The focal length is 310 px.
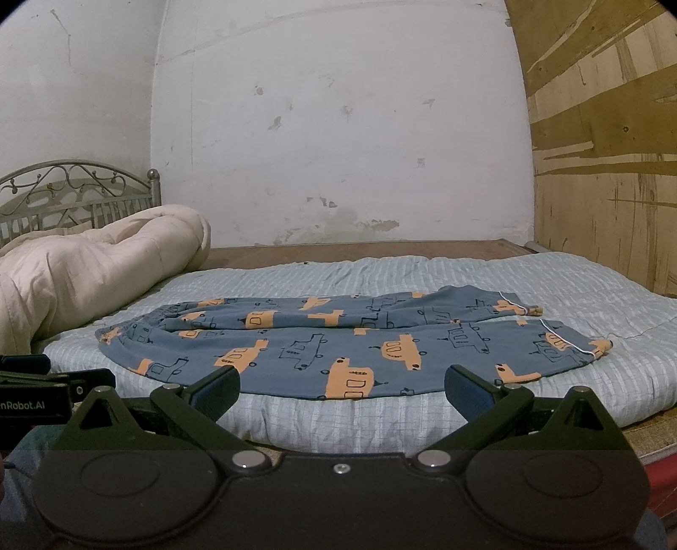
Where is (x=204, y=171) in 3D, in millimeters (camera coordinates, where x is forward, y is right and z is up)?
(1731, -858, 746)

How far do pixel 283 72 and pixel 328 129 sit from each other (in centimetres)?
47.6

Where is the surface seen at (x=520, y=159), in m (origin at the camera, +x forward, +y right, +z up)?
(1.381, 0.937, 0.702)

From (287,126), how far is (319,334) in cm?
155.2

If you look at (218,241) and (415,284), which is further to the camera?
(218,241)

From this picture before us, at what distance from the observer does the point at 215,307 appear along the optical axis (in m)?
0.51

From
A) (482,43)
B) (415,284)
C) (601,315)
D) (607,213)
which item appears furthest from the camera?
(482,43)

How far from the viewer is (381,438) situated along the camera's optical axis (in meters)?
0.23

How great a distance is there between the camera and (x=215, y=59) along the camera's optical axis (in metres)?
1.50

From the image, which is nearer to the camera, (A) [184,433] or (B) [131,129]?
(A) [184,433]

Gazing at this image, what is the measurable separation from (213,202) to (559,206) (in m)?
1.88

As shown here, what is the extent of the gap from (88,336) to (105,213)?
1.45 metres

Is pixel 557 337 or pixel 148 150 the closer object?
pixel 557 337

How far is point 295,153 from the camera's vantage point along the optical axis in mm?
1608

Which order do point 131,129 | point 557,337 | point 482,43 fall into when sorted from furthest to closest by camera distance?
1. point 131,129
2. point 482,43
3. point 557,337

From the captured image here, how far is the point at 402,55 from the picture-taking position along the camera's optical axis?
1341 millimetres

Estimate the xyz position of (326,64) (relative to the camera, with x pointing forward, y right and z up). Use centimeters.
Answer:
(142.9, -9.2, 125.9)

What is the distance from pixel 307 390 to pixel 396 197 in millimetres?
1471

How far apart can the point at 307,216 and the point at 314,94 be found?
703mm

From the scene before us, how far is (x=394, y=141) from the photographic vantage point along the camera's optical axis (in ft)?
4.91

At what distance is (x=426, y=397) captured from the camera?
0.24 meters

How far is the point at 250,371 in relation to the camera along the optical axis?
0.952 feet

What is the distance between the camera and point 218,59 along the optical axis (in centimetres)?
150.4
